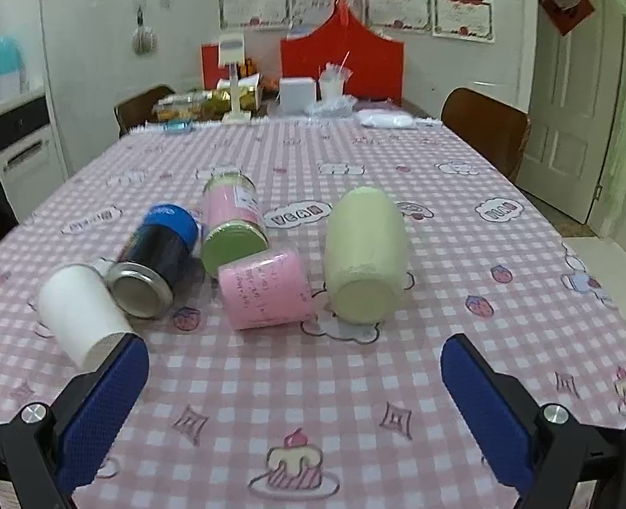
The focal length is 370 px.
Locate a pink cup and estimate the distance from the camera (mm).
Answer: 263,287, 280 mm
Give me the range from the camera to the doorway. Tell me briefly.
Answer: Depth: 1660 mm.
Distance of the point at 53,3 from the lens? Tell me briefly.
Answer: Close to 992 mm.
